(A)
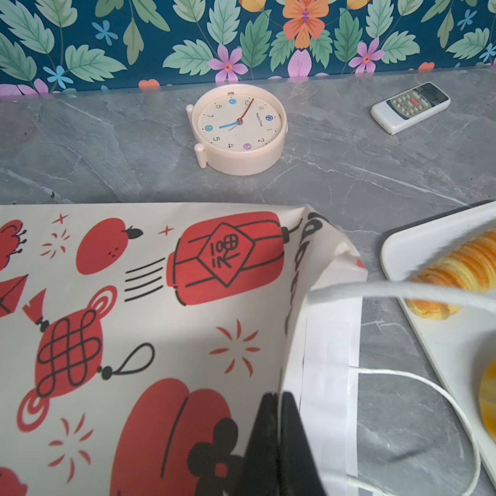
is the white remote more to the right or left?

right

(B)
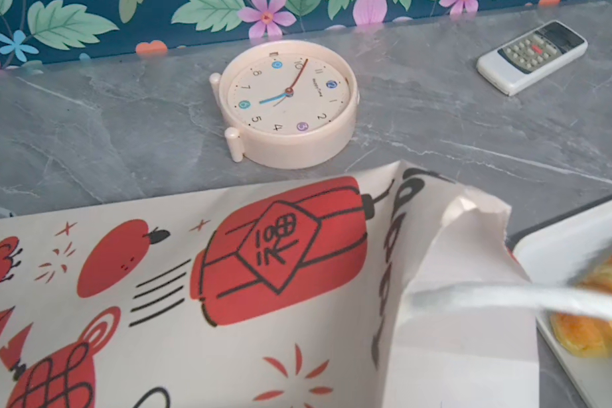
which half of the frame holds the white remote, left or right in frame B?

right

